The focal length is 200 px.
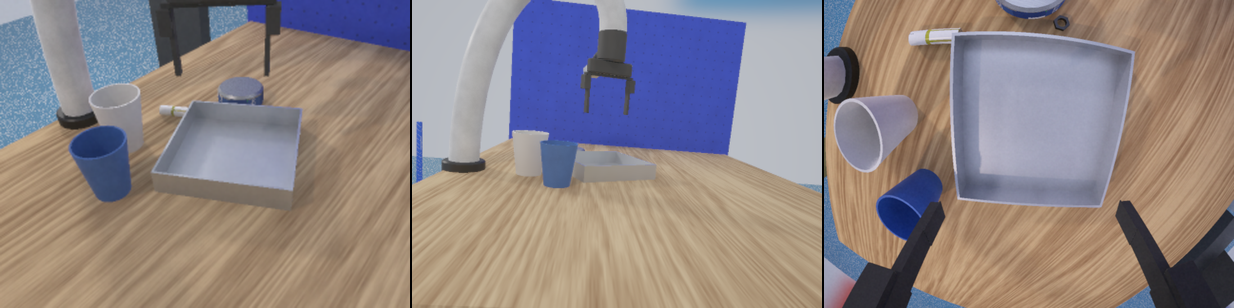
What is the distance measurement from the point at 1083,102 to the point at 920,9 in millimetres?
240

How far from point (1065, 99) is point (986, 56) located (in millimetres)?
104

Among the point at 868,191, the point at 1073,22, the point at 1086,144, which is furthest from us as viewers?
the point at 868,191

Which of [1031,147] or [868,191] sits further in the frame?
[868,191]

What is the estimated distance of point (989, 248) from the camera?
0.331m

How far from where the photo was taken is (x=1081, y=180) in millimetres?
270

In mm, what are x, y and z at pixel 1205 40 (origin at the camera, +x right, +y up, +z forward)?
(270, 173, 184)

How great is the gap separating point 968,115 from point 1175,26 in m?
0.309

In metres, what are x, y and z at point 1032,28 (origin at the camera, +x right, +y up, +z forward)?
(0.004, 0.142, 0.195)

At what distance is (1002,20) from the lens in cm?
19.1

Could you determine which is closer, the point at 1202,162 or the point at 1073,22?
the point at 1073,22

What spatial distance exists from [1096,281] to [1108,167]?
0.332m

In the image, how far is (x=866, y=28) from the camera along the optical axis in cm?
17.7

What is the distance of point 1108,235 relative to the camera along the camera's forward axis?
322mm

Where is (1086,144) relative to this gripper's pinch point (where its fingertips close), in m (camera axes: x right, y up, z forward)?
(0.073, 0.045, 0.137)

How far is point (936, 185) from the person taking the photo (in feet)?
0.842

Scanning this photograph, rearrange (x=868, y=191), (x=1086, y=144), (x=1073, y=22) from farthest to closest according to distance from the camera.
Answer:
1. (x=868, y=191)
2. (x=1086, y=144)
3. (x=1073, y=22)

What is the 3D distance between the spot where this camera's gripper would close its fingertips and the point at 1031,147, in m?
0.144

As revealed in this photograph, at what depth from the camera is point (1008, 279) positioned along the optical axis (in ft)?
1.231

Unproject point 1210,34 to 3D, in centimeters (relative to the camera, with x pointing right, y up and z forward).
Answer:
(28.6, 18.7, 17.8)

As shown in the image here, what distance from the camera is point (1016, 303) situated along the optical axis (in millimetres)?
431

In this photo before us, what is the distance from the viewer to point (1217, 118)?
23.3 centimetres

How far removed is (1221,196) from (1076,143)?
1.328 ft

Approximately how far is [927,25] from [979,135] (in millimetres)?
158

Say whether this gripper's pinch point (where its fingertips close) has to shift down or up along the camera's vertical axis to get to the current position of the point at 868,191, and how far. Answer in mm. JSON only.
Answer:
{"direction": "down", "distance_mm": 37}
